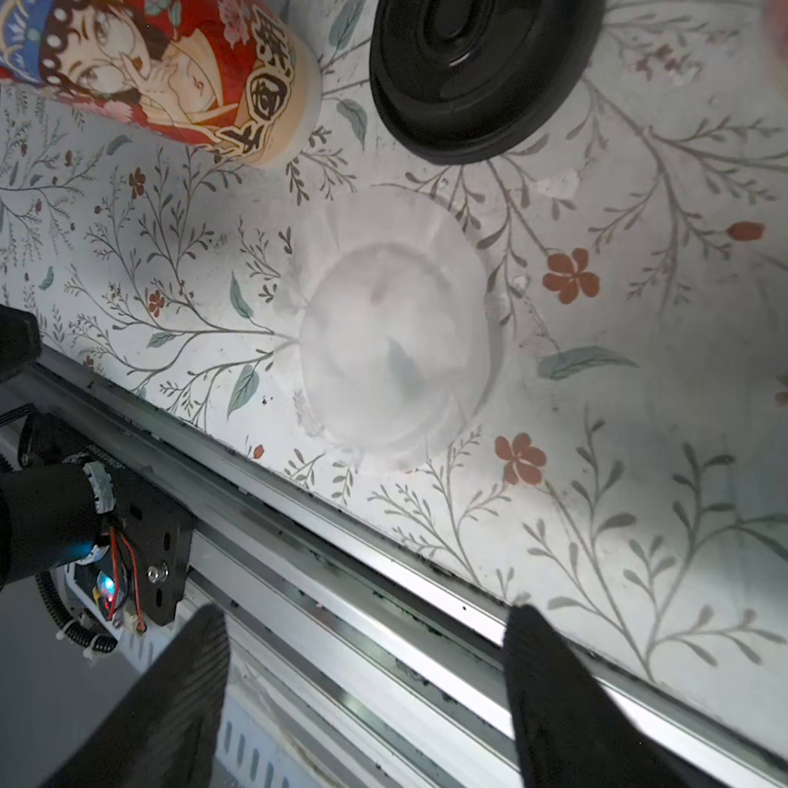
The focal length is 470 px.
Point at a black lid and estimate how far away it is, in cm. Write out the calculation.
Pixel: (488, 23)
Endpoints: (370, 57), (588, 57)
Span in pixels = 588 - 370 = 218 px
Real span ~ 8.0 cm
Depth = focal length * real span / span in pixels = 470 * 8.0 / 218 = 17.2 cm
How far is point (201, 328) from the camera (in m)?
0.276
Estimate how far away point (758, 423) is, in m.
0.139
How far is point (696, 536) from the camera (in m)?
0.147
